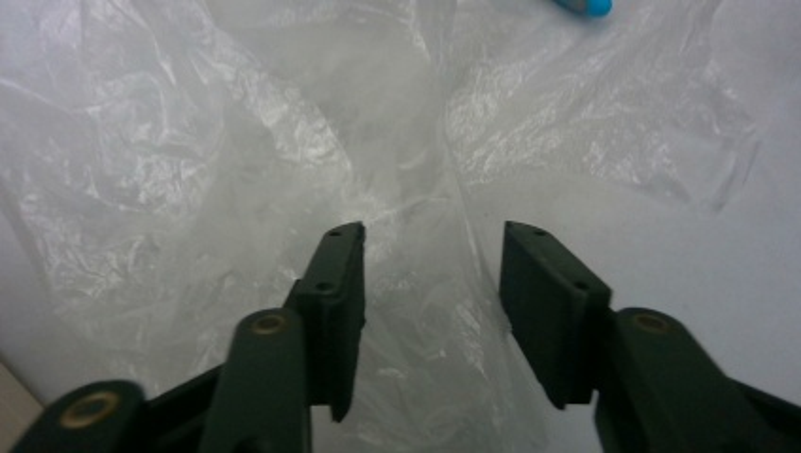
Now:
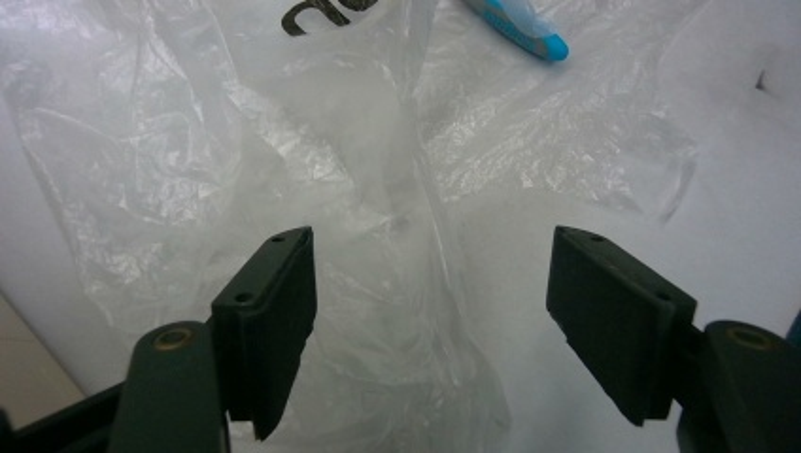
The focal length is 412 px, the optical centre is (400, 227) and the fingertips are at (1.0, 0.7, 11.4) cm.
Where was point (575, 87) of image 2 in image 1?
[618, 47]
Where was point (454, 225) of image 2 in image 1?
[475, 216]
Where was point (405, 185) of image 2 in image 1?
[422, 168]
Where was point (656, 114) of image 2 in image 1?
[709, 82]
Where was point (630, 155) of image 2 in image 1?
[677, 131]
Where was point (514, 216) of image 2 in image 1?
[545, 204]
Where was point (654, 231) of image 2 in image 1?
[704, 222]
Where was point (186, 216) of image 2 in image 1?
[169, 201]
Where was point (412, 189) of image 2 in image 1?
[430, 173]
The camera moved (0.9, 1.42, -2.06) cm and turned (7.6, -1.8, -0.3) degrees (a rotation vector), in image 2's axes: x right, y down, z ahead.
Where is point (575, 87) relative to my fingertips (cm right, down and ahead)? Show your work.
Match in image 1: (618, 47)
Lens distortion: small
Corrected for the turn = (618, 47) rotated by (-7.6, 1.8, 0.3) degrees = (625, 108)
Disparity in x = 625 - 575 = 50 px
Pixels from centre = 625 - 400 = 225 px
Depth = (focal length * move right - pixels from centre * move ahead) / disparity = (412 * 0.9 - 225 * (-2.06)) / 50 = (370.8 - (-463.5)) / 50 = 834.3 / 50 = 16.7 cm
Right of the camera = (x - centre x) * depth / focal length = (575 - 400) * 16.7 / 412 = 7.1 cm
Down from the camera = (y - centre y) * depth / focal length = (87 - 227) * 16.7 / 412 = -5.7 cm
From the fingertips = (right, down, depth) - fingertips = (7.1, -5.7, 16.7) - (1.0, 0.7, 11.4) = (6.1, -6.4, 5.3) cm
Between the fingers? no
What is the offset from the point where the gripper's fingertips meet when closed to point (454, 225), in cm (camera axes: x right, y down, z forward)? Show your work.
Match in image 1: (475, 216)
Lens distortion: small
Corrected for the turn = (475, 216) rotated by (-7.6, 1.8, 0.3) degrees = (489, 271)
Disparity in y = 271 - 225 = 46 px
Pixels from centre = 271 - 227 = 44 px
Depth = (focal length * move down - pixels from centre * move ahead) / disparity = (412 * 1.42 - 44 * (-2.06)) / 46 = (585.04 - (-90.64)) / 46 = 675.68 / 46 = 14.7 cm
Right of the camera = (x - centre x) * depth / focal length = (454 - 400) * 14.7 / 412 = 1.9 cm
Down from the camera = (y - centre y) * depth / focal length = (225 - 227) * 14.7 / 412 = -0.1 cm
From the fingertips = (right, down, depth) - fingertips = (1.9, -0.1, 14.7) - (1.0, 0.7, 11.4) = (0.9, -0.8, 3.3) cm
Between the fingers? no
